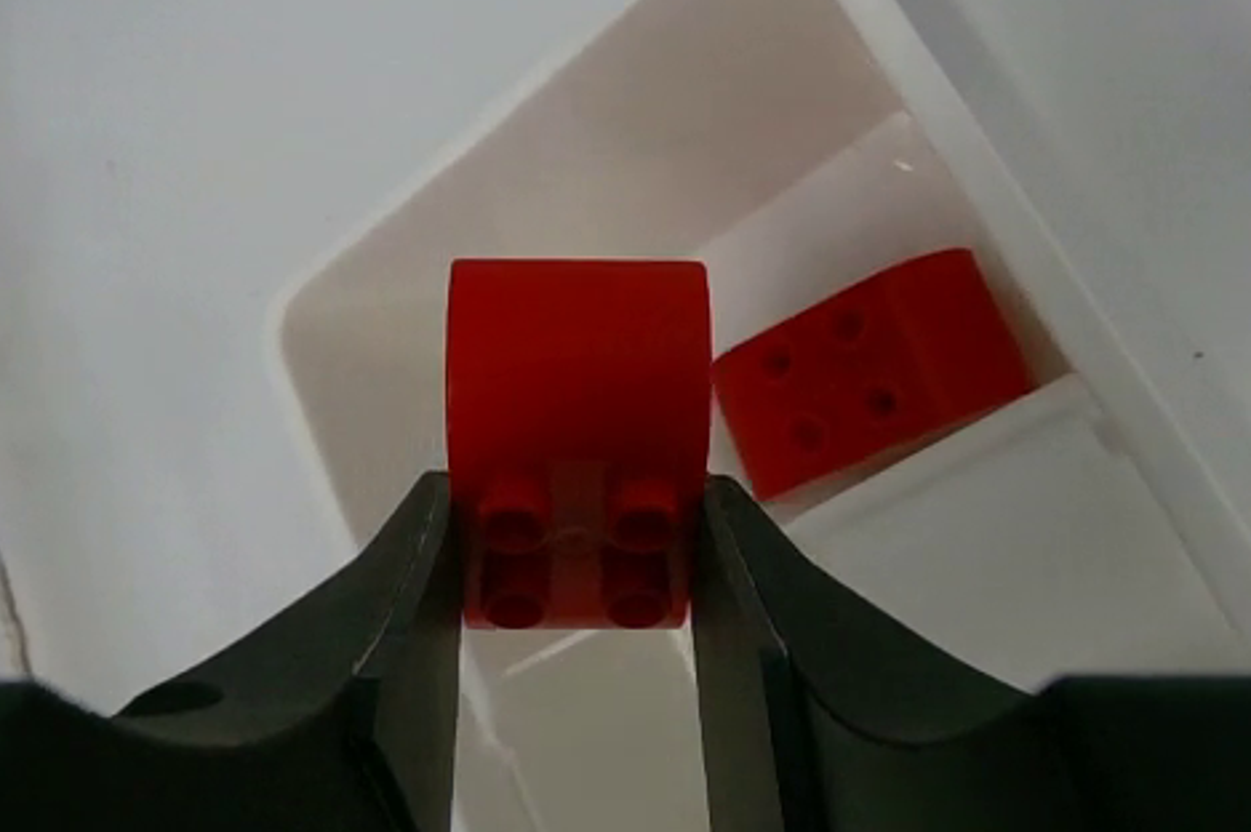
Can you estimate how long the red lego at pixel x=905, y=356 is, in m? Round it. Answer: 0.06
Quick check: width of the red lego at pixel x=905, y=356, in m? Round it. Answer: 0.03
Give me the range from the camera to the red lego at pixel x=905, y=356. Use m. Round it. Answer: 0.20
